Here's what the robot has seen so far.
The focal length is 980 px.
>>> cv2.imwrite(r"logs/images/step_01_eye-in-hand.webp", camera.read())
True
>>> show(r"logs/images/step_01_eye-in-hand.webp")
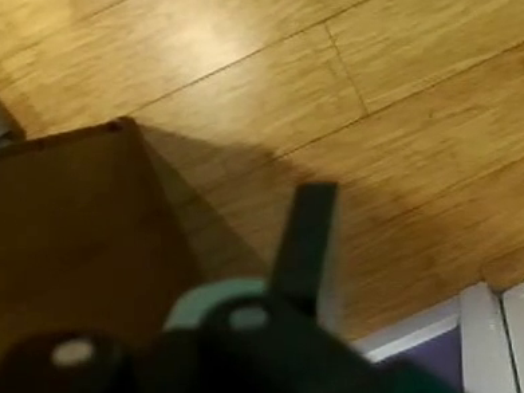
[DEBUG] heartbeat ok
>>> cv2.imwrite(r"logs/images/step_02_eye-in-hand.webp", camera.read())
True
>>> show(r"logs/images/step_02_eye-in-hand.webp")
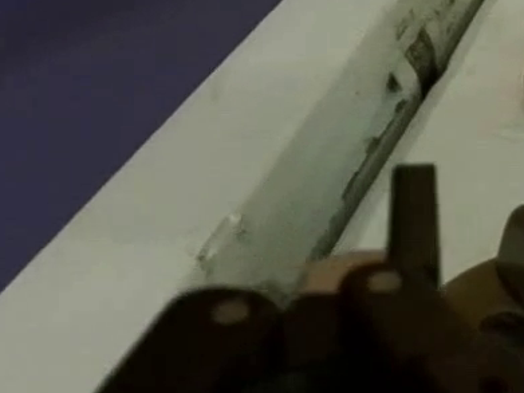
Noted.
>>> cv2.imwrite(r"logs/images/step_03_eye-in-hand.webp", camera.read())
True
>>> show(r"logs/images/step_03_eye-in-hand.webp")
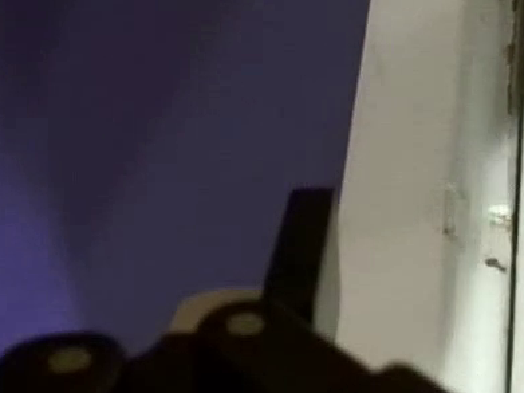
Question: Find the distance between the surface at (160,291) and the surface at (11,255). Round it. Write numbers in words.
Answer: eight centimetres

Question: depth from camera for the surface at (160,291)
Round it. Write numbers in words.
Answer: thirty-six centimetres

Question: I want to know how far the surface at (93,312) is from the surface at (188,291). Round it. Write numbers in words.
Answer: four centimetres

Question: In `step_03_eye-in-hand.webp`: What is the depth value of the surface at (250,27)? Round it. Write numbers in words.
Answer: forty centimetres

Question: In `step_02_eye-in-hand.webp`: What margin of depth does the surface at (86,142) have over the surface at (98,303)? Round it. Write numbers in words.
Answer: nine centimetres

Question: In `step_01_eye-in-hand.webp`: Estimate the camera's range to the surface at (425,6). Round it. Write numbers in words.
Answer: one hundred thirty-five centimetres

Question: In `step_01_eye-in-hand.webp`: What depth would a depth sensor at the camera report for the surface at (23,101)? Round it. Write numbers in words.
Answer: one hundred forty-nine centimetres

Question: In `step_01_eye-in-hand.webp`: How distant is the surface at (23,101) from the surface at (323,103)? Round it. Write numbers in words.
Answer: forty-four centimetres

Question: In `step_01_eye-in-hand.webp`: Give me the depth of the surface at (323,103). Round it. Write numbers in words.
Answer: one hundred forty-one centimetres

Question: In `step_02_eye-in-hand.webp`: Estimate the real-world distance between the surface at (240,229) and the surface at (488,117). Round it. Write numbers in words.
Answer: nine centimetres

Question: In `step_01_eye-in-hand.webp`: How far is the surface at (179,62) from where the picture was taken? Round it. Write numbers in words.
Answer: one hundred forty-four centimetres

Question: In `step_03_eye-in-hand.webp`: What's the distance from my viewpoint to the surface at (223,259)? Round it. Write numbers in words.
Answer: thirty-five centimetres

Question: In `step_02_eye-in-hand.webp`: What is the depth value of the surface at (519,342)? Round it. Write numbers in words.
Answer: twenty centimetres

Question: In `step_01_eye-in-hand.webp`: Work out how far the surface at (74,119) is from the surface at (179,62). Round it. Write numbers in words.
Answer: eighteen centimetres

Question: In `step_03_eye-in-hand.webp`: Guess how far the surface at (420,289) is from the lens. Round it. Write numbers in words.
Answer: twenty-eight centimetres

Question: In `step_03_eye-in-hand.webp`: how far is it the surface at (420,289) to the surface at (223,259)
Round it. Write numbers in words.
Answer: nine centimetres

